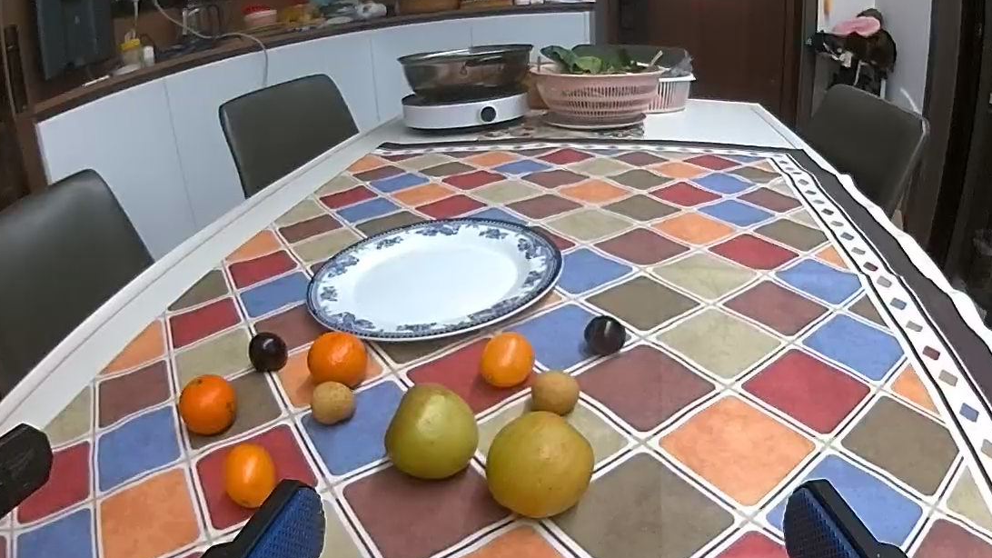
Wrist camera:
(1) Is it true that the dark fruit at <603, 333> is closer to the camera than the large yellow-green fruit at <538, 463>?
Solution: no
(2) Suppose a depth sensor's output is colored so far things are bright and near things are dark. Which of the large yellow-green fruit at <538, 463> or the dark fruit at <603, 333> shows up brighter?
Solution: the dark fruit
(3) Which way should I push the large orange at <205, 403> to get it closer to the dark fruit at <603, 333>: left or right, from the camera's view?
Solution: right
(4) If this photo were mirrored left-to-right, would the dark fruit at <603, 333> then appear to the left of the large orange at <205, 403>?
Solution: yes
